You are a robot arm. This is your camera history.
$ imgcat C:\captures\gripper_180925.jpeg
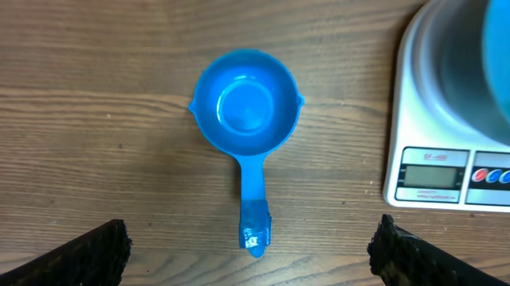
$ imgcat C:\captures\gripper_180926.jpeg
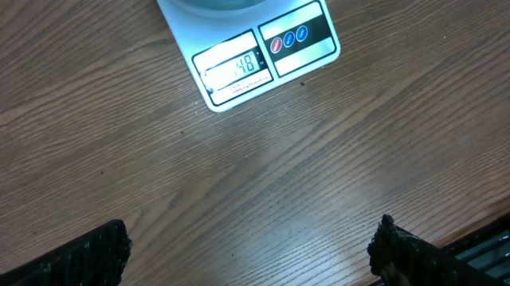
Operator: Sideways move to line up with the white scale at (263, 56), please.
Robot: 0.8 cm to the right
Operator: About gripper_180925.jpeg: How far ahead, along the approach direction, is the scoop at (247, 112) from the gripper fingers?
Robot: approx. 16.9 cm
